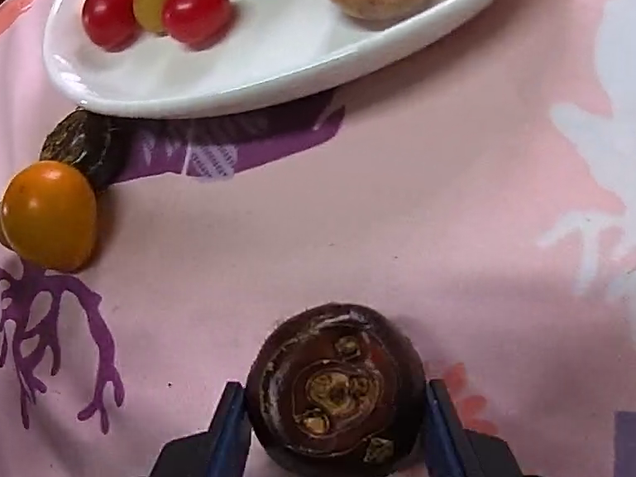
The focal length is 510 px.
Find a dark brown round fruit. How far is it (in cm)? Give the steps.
Pixel: (337, 393)
Opposite edges: (247, 384), (424, 401)
Span in the image = √((424 - 247)² + (401 - 384)²) = 178 px
Real span ≈ 4.1 cm
Depth = focal length × real span / span in the image = 510 × 4.1 / 178 = 11.7 cm
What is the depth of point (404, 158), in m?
0.16
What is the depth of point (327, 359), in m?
0.11
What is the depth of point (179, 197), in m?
0.18
